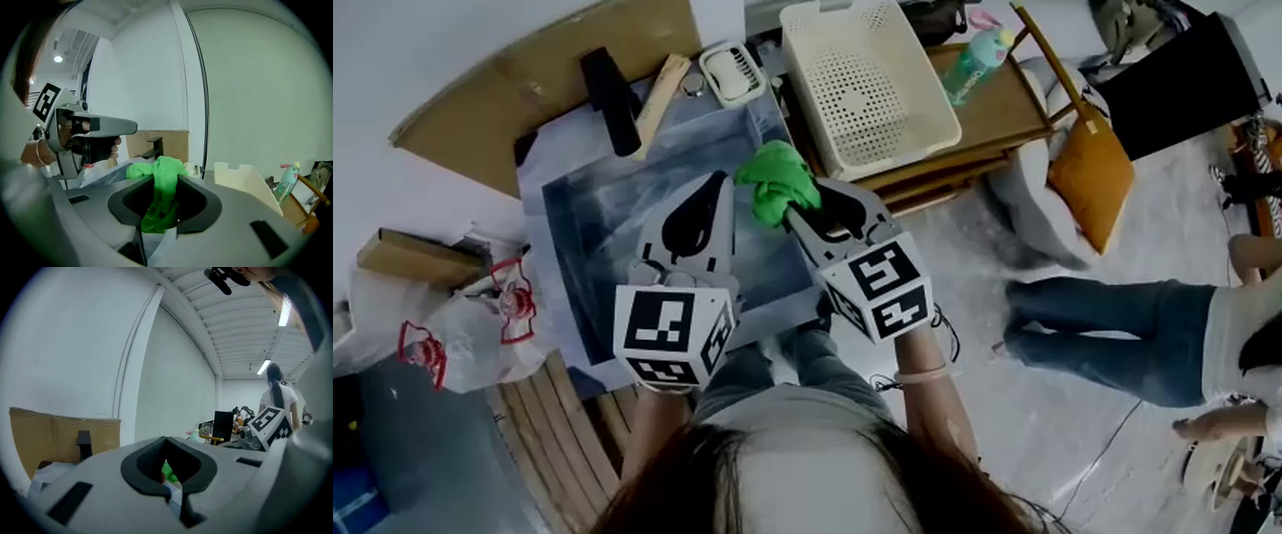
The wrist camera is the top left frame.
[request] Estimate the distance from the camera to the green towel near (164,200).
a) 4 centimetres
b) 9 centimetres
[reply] b
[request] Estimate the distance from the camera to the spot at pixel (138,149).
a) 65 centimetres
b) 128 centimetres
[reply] a
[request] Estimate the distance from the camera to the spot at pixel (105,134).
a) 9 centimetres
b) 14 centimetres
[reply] a
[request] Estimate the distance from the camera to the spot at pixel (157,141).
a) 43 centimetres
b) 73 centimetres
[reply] a
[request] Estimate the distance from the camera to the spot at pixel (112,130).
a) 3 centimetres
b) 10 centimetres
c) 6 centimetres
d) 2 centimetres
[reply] b
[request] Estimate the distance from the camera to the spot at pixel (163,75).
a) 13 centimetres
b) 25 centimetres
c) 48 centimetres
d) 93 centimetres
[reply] c
